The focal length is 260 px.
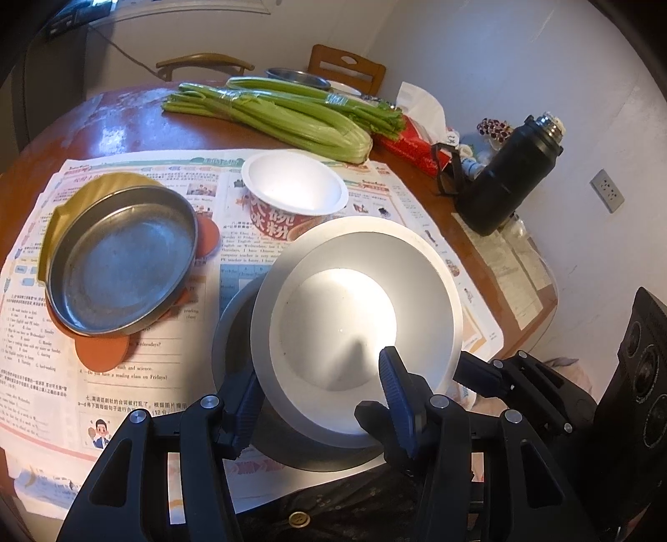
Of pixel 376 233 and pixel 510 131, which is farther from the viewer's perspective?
pixel 510 131

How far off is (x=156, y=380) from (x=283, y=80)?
1.885 ft

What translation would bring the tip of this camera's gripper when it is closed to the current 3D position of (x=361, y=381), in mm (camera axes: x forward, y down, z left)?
(14, 22, -19)

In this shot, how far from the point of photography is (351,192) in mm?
346

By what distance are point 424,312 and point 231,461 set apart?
16.1 cm

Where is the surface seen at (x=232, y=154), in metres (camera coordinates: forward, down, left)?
(0.306, -0.182, 0.133)

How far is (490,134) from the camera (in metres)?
0.56

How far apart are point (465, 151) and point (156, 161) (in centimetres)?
71.4

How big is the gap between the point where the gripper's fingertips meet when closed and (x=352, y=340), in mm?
22

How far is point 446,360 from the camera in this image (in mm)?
126

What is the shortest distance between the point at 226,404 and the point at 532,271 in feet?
2.24

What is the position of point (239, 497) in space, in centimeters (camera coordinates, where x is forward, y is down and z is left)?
(12.4, 14.6, 6.2)

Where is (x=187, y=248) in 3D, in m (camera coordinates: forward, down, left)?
(0.170, -0.028, 0.106)

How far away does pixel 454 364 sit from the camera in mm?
125

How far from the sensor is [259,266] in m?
0.23

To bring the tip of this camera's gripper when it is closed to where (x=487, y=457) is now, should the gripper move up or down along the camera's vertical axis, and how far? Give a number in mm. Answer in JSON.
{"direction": "down", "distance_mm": 23}

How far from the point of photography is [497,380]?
4.41 inches

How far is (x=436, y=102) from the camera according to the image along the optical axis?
1.380 feet

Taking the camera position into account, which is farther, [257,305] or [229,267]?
[229,267]

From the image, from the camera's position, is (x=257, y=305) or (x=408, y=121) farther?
(x=408, y=121)

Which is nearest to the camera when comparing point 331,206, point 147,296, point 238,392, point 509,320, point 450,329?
point 238,392

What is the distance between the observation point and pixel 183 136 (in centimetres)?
30.1

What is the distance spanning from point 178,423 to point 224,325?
8.6 centimetres

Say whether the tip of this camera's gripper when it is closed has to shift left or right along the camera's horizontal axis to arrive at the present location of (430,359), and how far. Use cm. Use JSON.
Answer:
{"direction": "right", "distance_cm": 5.7}

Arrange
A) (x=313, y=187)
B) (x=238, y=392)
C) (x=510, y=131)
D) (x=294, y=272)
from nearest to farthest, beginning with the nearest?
(x=238, y=392) → (x=294, y=272) → (x=313, y=187) → (x=510, y=131)

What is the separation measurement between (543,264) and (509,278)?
1.017 ft

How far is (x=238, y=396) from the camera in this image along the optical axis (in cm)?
8.0
